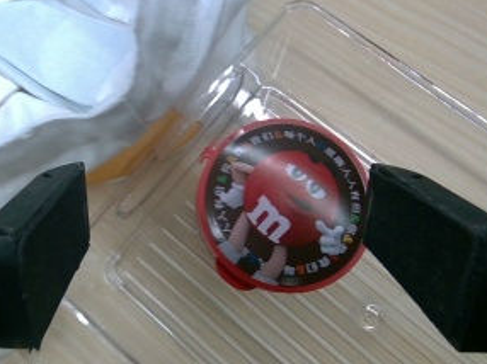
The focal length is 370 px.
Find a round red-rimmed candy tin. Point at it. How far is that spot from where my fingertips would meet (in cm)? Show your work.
Where the fingertips would meet: at (221, 181), depth ≈ 11.2 cm
Round red-rimmed candy tin: at (281, 189), depth ≈ 13.3 cm
Ahead = object depth - fingertip depth = 13.3 - 11.2 = 2.1 cm
Right of the fingertips ≈ 2.3 cm
Down from the fingertips ≈ 0.4 cm
Straight-line distance = √(ahead² + right² + down²) = √(2.1² + 2.3² + 0.4²) = 3.1 cm
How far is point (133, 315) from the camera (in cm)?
19.9
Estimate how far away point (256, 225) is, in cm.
13.0
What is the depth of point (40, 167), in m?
0.132
